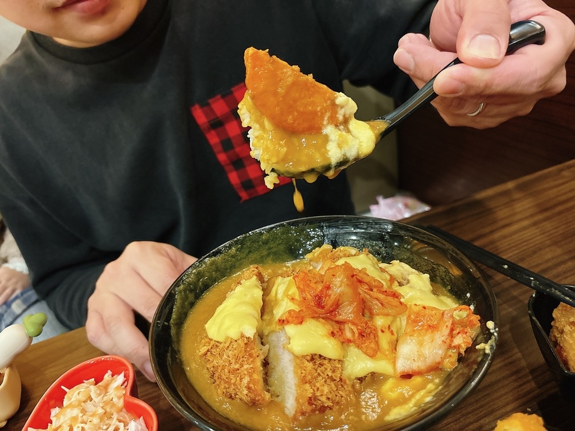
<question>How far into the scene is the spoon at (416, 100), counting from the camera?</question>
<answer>About 32.9 cm from the camera.</answer>
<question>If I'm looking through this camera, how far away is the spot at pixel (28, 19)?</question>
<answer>Depth: 40.2 cm.</answer>
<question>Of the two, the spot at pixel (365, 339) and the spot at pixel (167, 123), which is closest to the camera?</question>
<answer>That's the spot at pixel (365, 339).</answer>
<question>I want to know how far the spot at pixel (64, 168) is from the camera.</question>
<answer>That's 49.2 cm.</answer>
